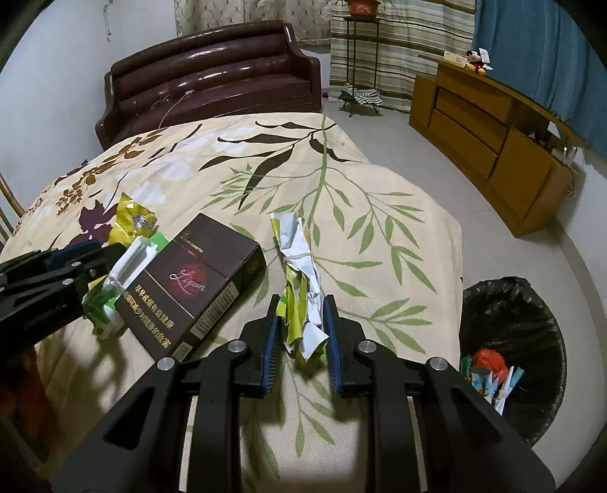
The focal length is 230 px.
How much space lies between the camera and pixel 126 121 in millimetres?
1401

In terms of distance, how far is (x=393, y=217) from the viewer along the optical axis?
0.163 metres

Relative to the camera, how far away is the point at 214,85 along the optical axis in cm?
161.4

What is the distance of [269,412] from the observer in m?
0.090

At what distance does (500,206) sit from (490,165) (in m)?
0.245

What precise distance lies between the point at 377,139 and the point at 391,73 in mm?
879

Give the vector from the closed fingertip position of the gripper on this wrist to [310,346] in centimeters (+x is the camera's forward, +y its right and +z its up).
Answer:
(-3.4, 0.2, -0.8)

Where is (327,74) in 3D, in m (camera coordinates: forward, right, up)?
(2.017, 0.251, 1.821)

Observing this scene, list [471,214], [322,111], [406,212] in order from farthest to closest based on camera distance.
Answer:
[322,111]
[471,214]
[406,212]

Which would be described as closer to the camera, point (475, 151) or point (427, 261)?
point (427, 261)

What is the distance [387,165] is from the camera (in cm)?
128.9

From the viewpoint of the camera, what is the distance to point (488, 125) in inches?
34.28

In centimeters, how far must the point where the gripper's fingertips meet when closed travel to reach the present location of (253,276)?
3.6

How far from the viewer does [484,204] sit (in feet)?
3.446

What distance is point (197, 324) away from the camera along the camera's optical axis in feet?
0.337

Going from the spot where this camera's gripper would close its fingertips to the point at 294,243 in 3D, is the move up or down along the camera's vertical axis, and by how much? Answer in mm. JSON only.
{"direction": "up", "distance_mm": 37}

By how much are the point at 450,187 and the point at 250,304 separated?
54.98 inches

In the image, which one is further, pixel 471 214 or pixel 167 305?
pixel 471 214

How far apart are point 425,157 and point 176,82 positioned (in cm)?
214.4

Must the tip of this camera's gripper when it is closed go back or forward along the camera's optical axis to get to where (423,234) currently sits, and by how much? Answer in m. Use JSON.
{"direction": "forward", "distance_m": 0.024}

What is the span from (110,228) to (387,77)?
2.356m

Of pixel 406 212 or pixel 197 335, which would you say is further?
pixel 406 212

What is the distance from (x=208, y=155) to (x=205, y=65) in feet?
7.118

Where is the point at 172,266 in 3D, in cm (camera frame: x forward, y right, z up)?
(12.1, -7.6, -1.3)

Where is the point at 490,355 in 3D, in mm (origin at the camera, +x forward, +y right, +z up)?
(217, 256, -151)

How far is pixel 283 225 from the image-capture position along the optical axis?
142mm

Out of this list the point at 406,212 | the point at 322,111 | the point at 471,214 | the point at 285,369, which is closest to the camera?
the point at 285,369
